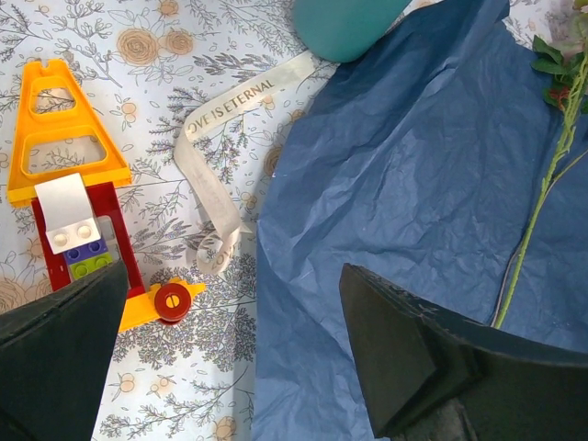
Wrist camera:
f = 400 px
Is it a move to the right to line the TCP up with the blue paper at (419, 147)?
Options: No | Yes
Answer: Yes
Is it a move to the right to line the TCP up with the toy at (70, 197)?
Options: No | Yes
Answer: No
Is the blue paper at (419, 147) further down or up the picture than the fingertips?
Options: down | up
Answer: up
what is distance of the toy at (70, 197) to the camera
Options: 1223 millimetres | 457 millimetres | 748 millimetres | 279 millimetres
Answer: 279 millimetres
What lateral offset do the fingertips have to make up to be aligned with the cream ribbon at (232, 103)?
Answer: Left: 4 millimetres
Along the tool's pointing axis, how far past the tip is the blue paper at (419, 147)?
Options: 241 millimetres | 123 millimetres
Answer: 241 millimetres
